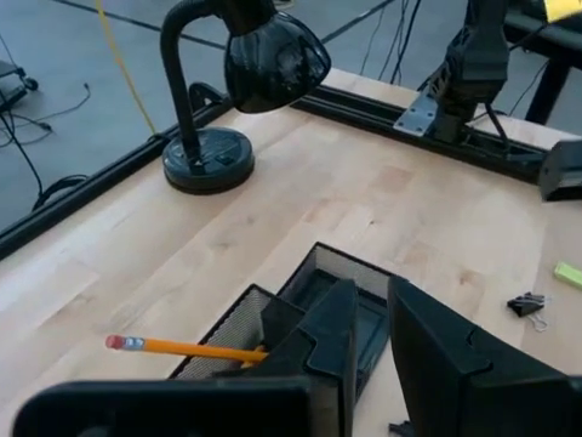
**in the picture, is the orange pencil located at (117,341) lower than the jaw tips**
yes

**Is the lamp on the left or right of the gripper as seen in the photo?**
left

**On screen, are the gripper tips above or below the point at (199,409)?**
above

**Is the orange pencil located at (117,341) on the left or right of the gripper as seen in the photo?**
left

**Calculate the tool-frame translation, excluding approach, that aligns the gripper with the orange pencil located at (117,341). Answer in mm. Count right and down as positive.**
(-126, 77)

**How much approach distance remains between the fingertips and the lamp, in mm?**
358

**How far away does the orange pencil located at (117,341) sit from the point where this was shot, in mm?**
211

